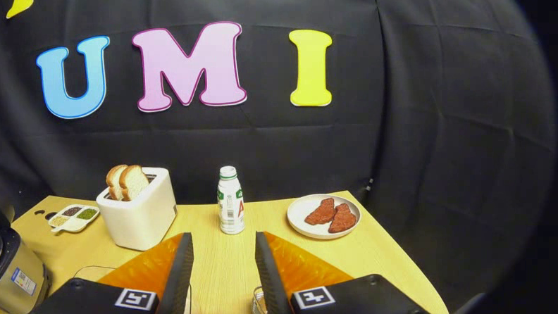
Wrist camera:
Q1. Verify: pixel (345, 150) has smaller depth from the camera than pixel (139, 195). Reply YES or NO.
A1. NO.

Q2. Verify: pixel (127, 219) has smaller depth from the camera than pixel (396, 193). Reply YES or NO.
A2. YES.

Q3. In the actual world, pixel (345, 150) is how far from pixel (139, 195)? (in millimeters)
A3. 769

